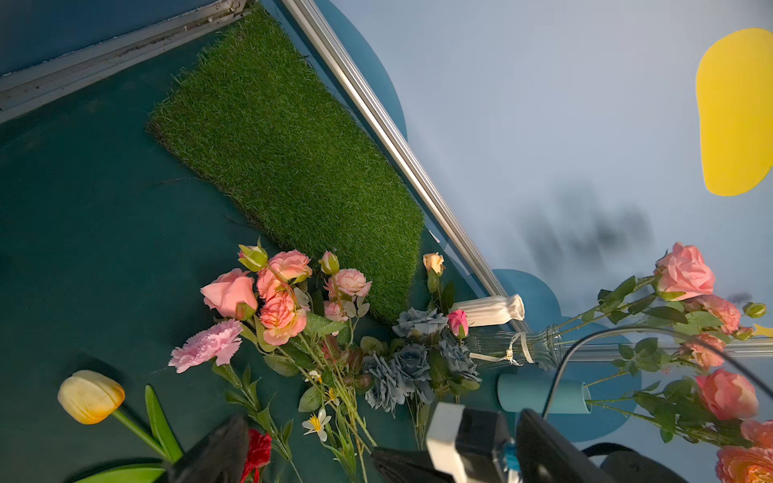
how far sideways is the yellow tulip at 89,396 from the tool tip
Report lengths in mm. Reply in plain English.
The TCP must translate sideways to align with the yellow tulip at 89,396, by 248 mm left.

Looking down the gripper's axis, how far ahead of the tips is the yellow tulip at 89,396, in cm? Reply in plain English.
Looking down the gripper's axis, the fingertips are behind the yellow tulip at 89,396 by 9.4 cm.

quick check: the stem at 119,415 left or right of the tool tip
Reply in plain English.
To line up with the stem at 119,415, the gripper must shift left.

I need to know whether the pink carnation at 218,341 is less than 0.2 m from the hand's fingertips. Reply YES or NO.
NO

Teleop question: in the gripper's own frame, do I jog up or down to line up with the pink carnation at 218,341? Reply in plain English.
For pointing at the pink carnation at 218,341, the required vertical shift in the gripper's frame is down.

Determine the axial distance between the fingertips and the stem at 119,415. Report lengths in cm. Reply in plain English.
Measured along the approach axis, the fingertips are short of the stem at 119,415 by 10.0 cm.

